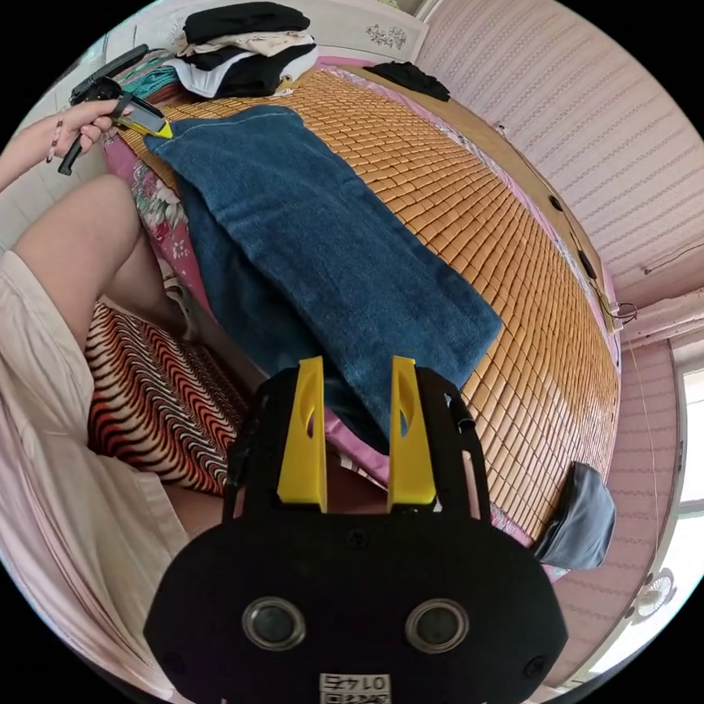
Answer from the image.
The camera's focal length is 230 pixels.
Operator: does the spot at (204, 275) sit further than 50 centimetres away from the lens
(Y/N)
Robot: N
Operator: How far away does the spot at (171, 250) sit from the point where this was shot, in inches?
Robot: 10.6 inches
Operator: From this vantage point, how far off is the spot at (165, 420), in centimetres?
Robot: 22.1 centimetres
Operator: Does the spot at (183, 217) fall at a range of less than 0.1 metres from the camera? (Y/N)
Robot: N
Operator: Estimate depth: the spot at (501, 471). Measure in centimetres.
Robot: 29.9 centimetres
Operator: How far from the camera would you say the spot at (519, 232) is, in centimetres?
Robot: 50.7 centimetres
